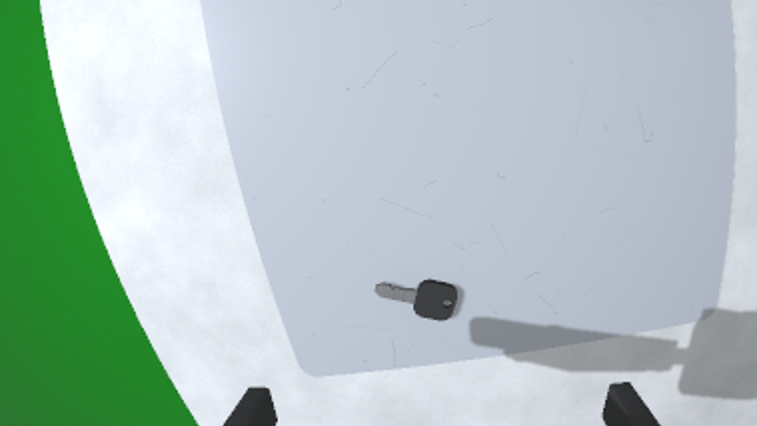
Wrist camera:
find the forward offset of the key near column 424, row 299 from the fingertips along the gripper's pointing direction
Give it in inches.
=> 2.8 inches.
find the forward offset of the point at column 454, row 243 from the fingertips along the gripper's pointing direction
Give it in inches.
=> 2.9 inches.
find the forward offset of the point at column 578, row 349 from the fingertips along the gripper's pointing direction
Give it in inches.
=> 3.1 inches.
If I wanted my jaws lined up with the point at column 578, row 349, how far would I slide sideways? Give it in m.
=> 0.071 metres to the right.
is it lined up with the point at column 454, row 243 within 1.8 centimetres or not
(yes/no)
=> No.
